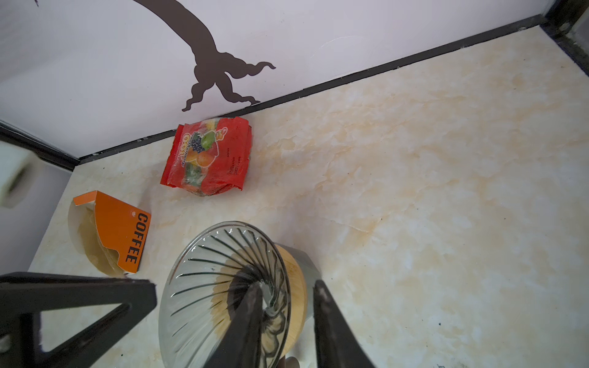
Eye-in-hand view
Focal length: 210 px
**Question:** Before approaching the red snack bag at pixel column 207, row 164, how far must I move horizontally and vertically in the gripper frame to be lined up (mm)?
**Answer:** To line the gripper up with the red snack bag at pixel column 207, row 164 in its own frame, it should move 141 millimeters to the left and 70 millimeters down.

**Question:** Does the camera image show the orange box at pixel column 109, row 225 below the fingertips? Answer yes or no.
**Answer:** No.

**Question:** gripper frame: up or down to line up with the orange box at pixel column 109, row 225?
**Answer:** In the end effector's frame, the vertical direction toward the orange box at pixel column 109, row 225 is down.

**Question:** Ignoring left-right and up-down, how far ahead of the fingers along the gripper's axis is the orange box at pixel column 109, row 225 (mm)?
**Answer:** For the fingertips to be even with the orange box, the arm must advance 220 millimeters.

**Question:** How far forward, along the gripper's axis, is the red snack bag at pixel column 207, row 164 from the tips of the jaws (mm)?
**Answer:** The axial distance from the jaws to the red snack bag is 292 millimeters.

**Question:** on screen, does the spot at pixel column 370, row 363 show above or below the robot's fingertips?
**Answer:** In the picture, the spot at pixel column 370, row 363 is below the robot's fingertips.

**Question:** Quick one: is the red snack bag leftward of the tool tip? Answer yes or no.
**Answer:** yes

